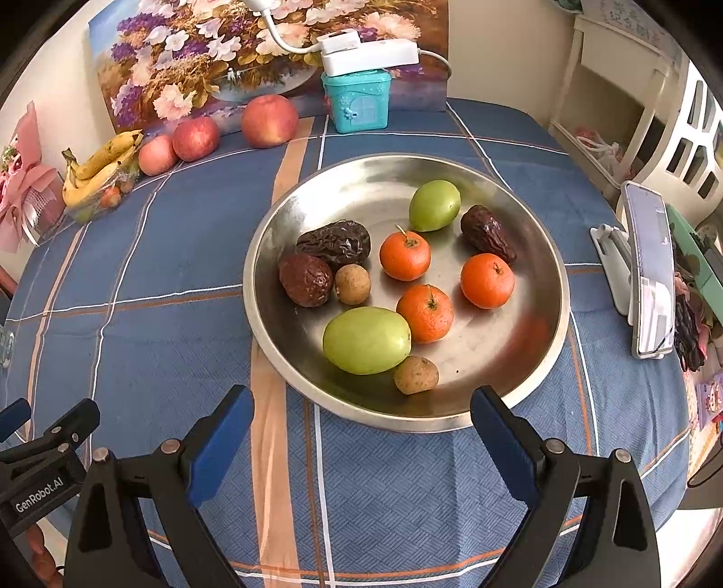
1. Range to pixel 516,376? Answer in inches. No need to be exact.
Close to 5 inches.
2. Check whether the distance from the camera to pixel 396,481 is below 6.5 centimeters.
no
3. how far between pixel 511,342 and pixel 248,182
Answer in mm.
Roughly 287 millimeters.
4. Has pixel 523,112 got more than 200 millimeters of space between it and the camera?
yes
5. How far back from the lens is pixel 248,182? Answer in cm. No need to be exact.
Approximately 26 centimeters.
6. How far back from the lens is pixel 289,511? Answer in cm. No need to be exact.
Approximately 13 centimeters.
